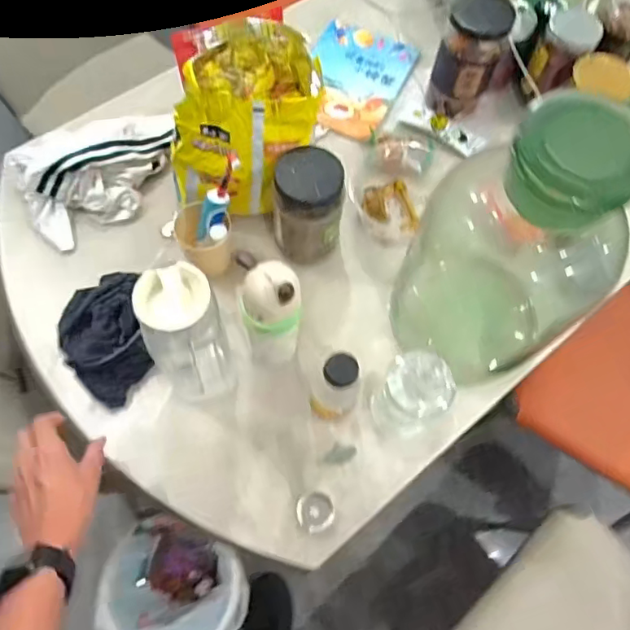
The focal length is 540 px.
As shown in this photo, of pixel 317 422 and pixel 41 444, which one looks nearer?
pixel 41 444

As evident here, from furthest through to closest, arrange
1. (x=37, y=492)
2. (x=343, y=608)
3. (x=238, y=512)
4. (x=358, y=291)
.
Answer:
(x=343, y=608), (x=358, y=291), (x=238, y=512), (x=37, y=492)

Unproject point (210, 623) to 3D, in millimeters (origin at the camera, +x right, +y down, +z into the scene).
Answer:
(-209, 617, 1071)

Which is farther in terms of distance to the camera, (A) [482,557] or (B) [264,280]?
(A) [482,557]

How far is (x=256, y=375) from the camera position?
2.419 feet

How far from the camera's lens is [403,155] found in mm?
869

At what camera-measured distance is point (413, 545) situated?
1.343 metres

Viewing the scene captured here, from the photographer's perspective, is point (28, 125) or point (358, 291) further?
point (28, 125)

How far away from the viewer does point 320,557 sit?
0.658 metres

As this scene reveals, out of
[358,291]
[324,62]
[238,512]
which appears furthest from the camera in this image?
[324,62]

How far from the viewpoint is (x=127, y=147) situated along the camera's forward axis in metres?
0.839

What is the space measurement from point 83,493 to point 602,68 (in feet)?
3.045

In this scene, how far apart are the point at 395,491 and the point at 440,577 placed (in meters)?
0.790

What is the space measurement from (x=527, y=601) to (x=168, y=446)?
0.701 metres

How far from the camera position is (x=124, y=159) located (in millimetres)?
823

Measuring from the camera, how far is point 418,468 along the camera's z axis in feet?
2.276

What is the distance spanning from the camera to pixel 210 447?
0.707 metres

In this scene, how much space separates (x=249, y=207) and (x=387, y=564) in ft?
3.222

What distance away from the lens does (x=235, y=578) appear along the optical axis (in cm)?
111.0

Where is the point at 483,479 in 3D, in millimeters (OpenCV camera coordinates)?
(463, 454, 1476)

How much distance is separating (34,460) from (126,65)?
108.4 centimetres

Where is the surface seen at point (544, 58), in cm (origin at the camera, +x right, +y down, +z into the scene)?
(38.1, -42.7, 89.1)

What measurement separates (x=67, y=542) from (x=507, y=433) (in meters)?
1.237
